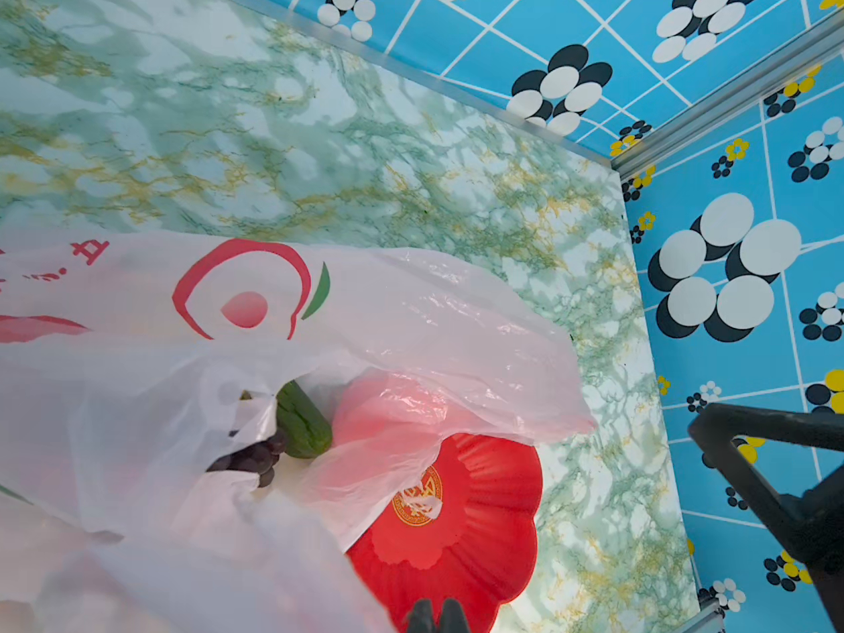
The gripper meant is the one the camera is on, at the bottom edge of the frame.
claw tip to the red flower-shaped dish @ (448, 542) distance: 38 centimetres
